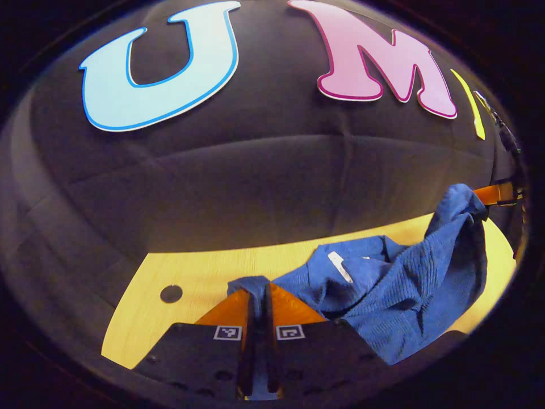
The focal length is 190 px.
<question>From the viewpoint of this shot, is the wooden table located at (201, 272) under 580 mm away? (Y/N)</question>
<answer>Y</answer>
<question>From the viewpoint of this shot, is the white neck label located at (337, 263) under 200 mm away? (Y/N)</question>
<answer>N</answer>
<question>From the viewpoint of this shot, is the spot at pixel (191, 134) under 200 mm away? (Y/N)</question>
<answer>N</answer>
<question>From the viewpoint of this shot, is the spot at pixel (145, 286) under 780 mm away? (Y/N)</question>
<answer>Y</answer>
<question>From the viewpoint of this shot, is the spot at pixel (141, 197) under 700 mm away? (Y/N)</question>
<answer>Y</answer>
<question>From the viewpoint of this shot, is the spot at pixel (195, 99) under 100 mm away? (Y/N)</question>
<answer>N</answer>
